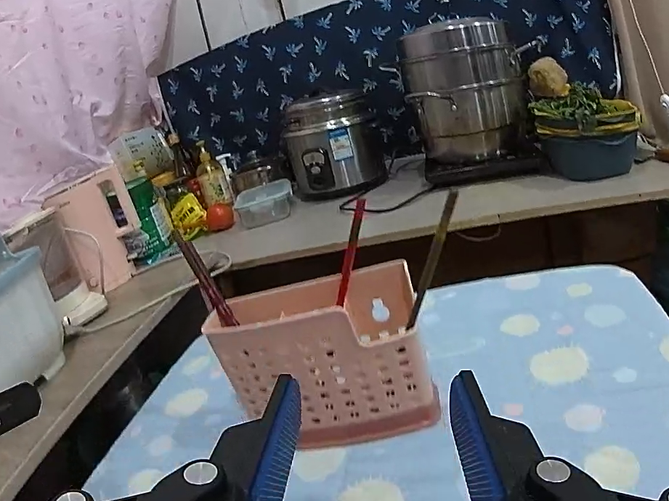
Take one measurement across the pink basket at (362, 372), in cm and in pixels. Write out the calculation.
Real size ≈ 15.9 cm
Edges: (301, 283), (339, 444)
Size in pixels = √((339 − 301)² + (444 − 283)²) = 165 px
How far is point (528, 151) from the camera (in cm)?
96.5
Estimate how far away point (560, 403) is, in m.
0.380
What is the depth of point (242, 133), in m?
1.389
